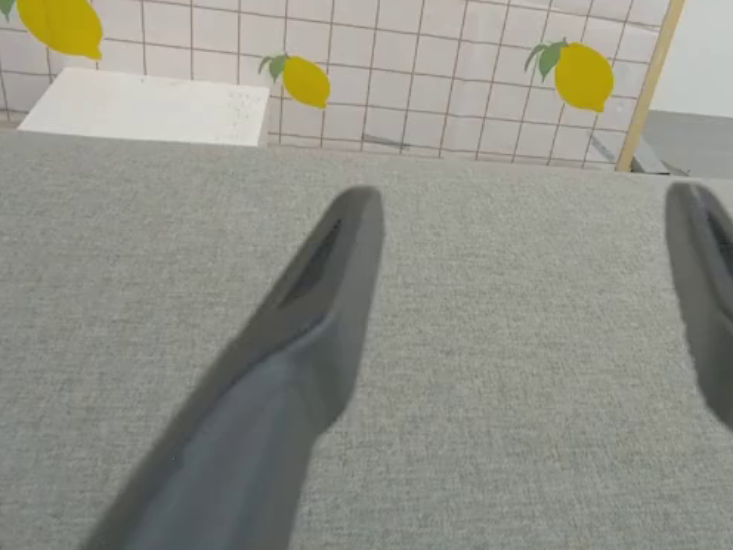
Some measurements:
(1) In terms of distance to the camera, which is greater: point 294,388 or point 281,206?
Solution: point 281,206
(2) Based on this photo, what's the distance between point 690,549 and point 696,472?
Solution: about 3 centimeters
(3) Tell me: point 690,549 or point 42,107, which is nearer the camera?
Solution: point 690,549
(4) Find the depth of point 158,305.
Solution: about 27 centimeters
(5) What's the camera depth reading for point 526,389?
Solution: about 25 centimeters
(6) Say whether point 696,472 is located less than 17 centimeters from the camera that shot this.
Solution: no
